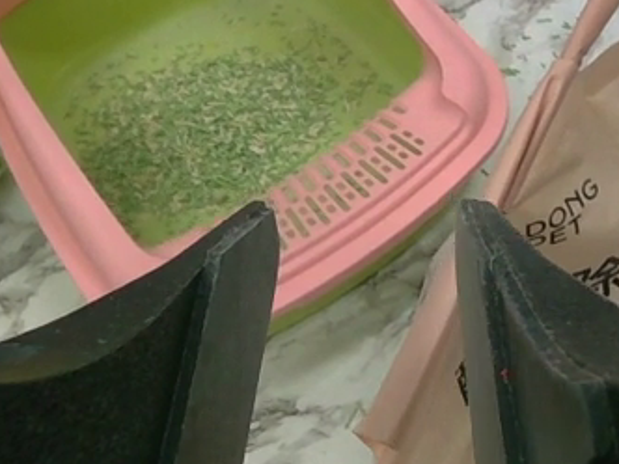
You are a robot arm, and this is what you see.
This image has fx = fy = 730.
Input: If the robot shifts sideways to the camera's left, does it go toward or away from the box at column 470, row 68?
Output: away from
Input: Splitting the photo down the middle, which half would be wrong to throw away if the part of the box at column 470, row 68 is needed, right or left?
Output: right
